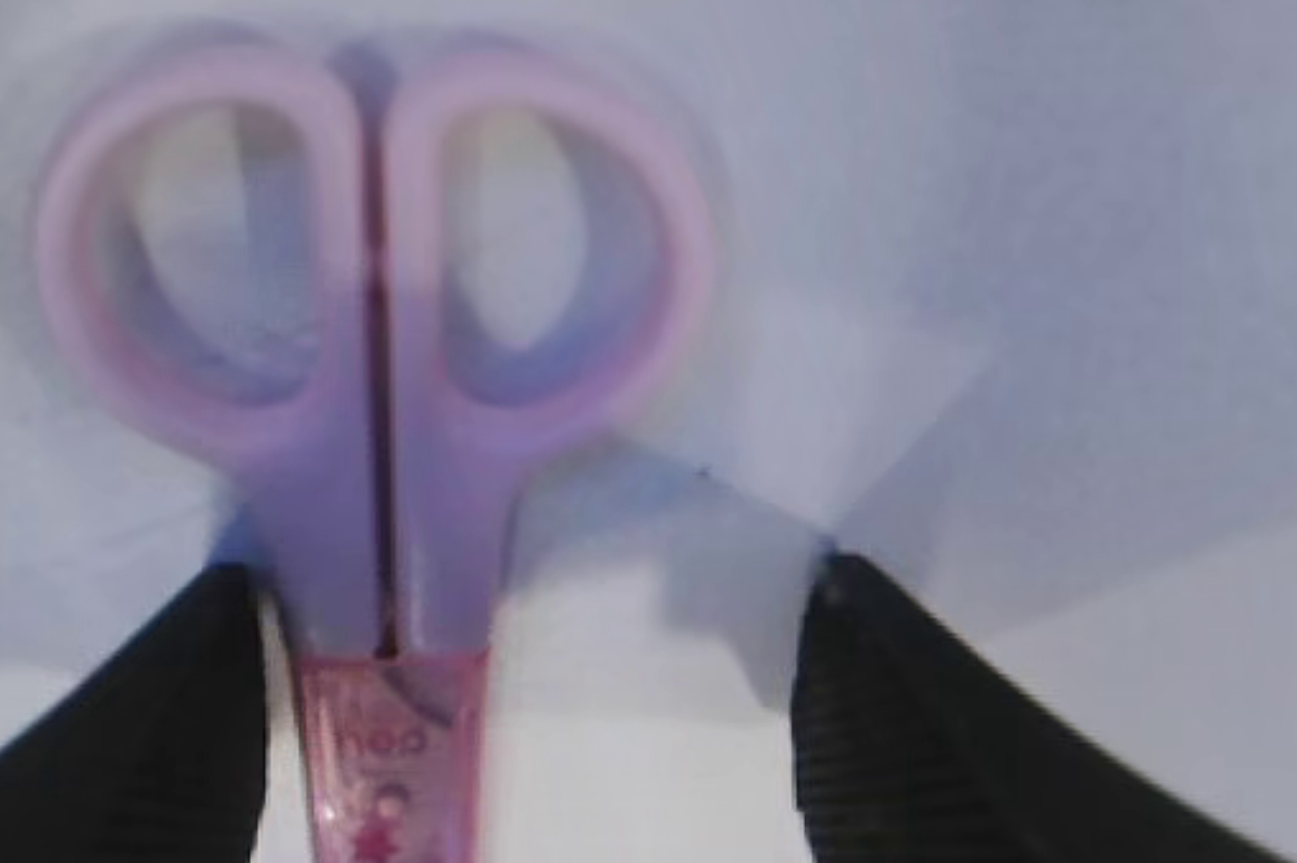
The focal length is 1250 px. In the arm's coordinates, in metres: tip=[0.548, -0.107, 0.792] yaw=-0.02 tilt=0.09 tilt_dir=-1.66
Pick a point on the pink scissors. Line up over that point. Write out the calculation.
Pink scissors: pixel (389, 637)
Going straight down, the gripper lands at: (521, 595)
Error right in the image ≈ -0.012 m
Error up in the image ≈ 0.001 m
Image right, in the arm's axes = (cos(yaw), sin(yaw)) = (cos(-0.02), sin(-0.02)) = (1.000, -0.020)
Image up, in the arm's axes = (-sin(yaw), cos(yaw)) = (0.020, 1.000)
Move = error right × image right + error up × image up = -0.012 × (1.000, -0.020) + 0.001 × (0.020, 1.000) = (-0.012, 0.001) m
New position = tip + move = (0.548, -0.107) + (-0.012, 0.001) = (0.536, -0.106) m
Distance to move = √((-0.012)² + 0.001²) = 0.012 m
Lined up before the move (within 0.02 m)? 0.012 < 0.02, so yes
